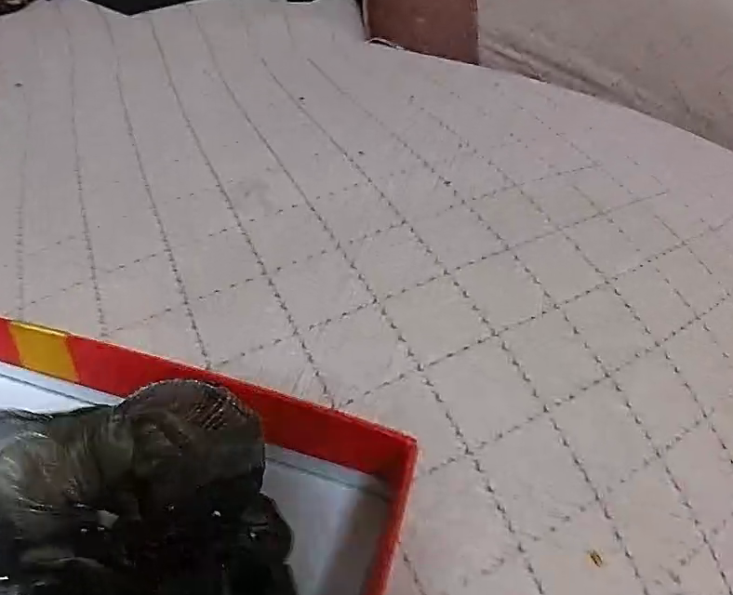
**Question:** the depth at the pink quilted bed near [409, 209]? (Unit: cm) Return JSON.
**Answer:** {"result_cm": 26}

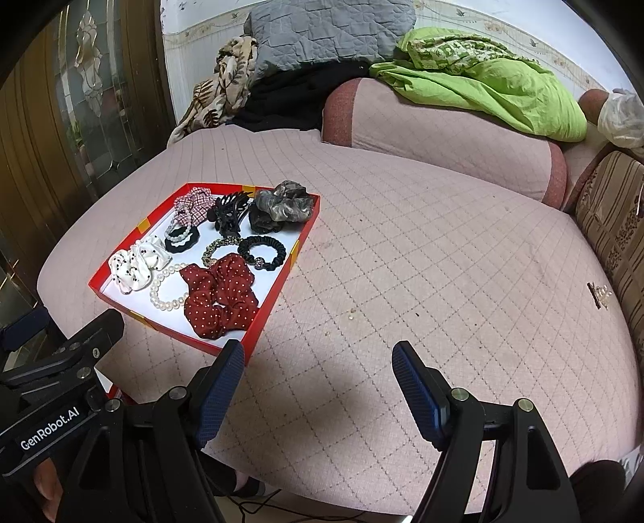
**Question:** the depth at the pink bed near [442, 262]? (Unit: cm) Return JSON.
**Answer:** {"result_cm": 31}

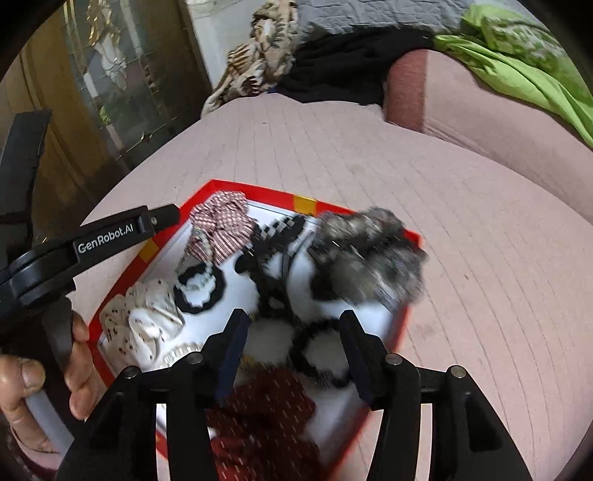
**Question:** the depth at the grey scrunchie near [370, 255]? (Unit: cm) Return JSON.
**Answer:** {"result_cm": 16}

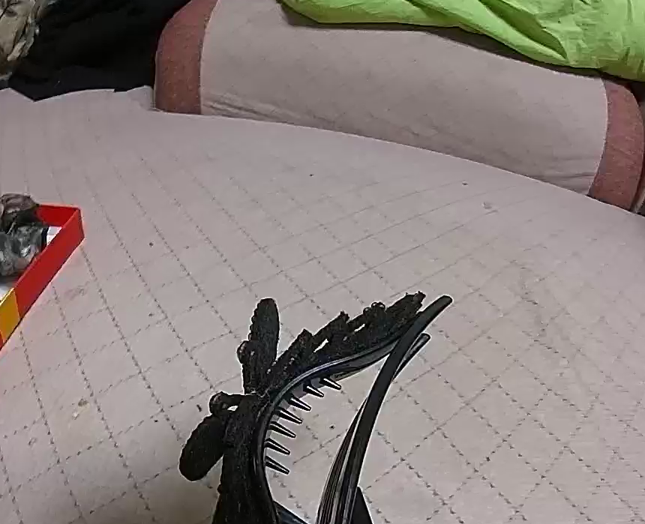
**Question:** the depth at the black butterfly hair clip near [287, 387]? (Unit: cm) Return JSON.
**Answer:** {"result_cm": 11}

